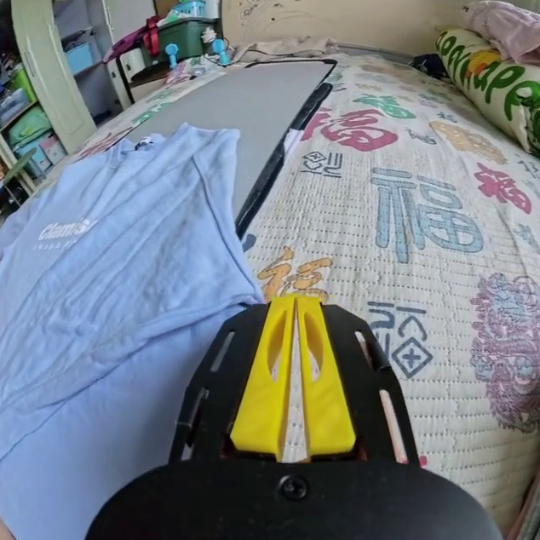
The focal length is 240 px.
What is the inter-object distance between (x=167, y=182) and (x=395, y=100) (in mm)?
1374

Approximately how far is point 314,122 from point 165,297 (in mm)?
916

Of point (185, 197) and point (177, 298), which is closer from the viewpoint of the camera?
point (177, 298)

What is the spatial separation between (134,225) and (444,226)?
0.815m

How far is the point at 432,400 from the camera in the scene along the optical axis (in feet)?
1.021

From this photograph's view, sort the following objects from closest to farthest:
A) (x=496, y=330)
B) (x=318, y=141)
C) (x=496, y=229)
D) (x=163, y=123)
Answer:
(x=496, y=330) → (x=496, y=229) → (x=318, y=141) → (x=163, y=123)

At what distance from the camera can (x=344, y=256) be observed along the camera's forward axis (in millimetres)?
509

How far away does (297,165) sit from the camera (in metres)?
0.731

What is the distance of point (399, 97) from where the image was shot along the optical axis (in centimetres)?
121.0

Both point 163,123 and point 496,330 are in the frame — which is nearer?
point 496,330

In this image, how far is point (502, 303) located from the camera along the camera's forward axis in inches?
15.15

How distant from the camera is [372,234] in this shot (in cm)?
53.5

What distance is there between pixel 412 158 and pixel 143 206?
2.901 ft

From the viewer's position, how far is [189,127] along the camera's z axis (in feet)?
3.050

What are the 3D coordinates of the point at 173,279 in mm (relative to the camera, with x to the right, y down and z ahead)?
(-192, 15, 466)

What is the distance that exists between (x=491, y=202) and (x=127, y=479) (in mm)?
1185

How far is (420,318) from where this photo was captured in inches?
15.77

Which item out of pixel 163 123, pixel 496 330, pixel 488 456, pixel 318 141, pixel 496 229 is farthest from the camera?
pixel 163 123

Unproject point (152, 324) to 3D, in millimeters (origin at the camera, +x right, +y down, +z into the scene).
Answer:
(-217, 92, 415)

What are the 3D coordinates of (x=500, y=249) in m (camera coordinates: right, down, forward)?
(0.611, -0.081, 0.469)

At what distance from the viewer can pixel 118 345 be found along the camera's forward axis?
40.4cm

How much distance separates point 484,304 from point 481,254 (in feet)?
0.512

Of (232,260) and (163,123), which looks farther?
(163,123)
